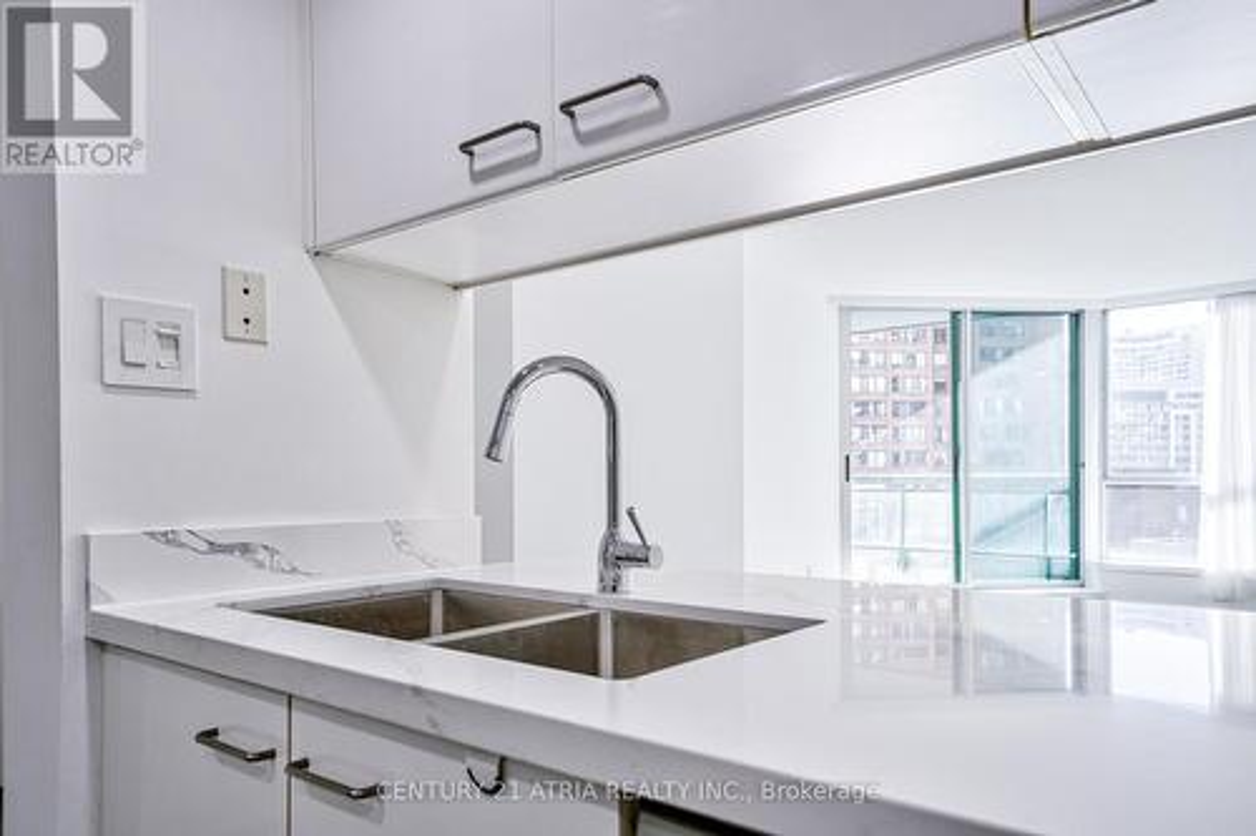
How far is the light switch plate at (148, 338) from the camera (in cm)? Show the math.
Endpoints: (100, 345), (196, 346)
True size: about 14.4 cm
Size in the image = sqrt((196 - 100)^2 + (346 - 345)^2) = 96 px
Focal length: about 840 px
Depth = focal length * true size / size in the image = 840 * 14.4 / 96 = 126.0 cm
